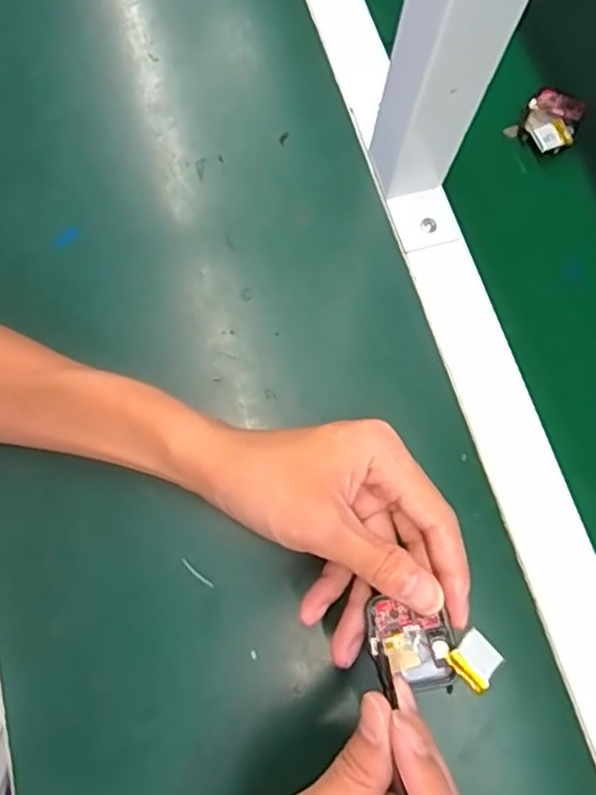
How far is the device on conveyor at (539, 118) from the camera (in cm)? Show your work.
Opposite edges: (570, 95), (537, 154)
Actual span ≈ 4.6 cm
Span in pixels = √((570 − 537)² + (154 − 95)²) = 68 px
Focal length ≈ 630 px
Distance from the camera = focal length × actual span / span in pixels = 630 × 4.6 / 68 = 42.6 cm
